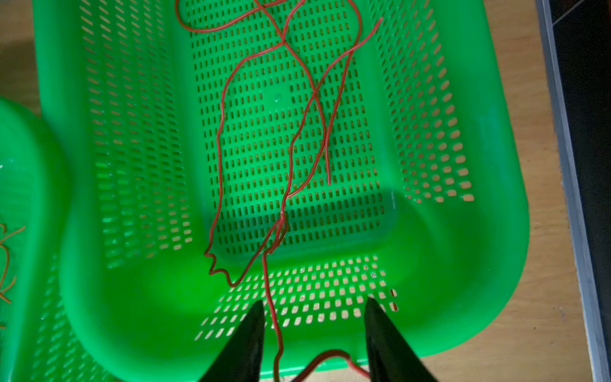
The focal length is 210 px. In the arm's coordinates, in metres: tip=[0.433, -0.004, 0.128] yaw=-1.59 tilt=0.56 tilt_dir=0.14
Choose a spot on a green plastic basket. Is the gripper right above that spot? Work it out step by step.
Green plastic basket: at (412, 234)
Where the gripper would land: (320, 257)
Offset right in the picture ≈ 0.075 m
Offset up in the picture ≈ 0.022 m
Picture right, in the arm's axes = (cos(yaw), sin(yaw)) = (cos(-1.59), sin(-1.59)) = (-0.019, -1.000)
Picture up, in the arm's axes = (-sin(yaw), cos(yaw)) = (1.000, -0.019)
Move = offset right · picture right + offset up · picture up = 0.075 · (-0.019, -1.000) + 0.022 · (1.000, -0.019) = (0.021, -0.075) m
Target = tip + move = (0.433, -0.004) + (0.021, -0.075) = (0.454, -0.079) m
Length of the move = √(0.021² + (-0.075)²) = 0.078 m
Lined up (within 0.02 m)? 0.078 ≥ 0.02, so no
